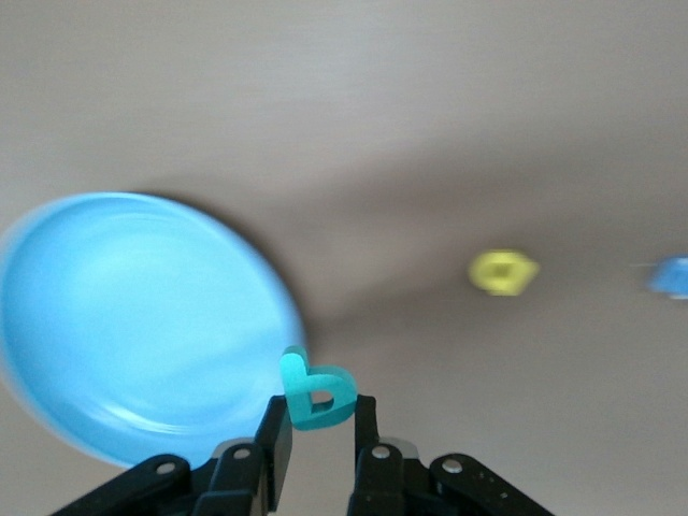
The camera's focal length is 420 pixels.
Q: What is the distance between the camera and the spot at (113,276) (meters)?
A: ~0.265 m
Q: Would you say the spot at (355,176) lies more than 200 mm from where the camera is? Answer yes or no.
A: yes
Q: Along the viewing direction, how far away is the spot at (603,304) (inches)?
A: ~9.9 in
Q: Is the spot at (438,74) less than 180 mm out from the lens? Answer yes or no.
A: no
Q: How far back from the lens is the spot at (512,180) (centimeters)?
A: ~23.4 cm
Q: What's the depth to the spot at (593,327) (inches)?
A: ~10.1 in
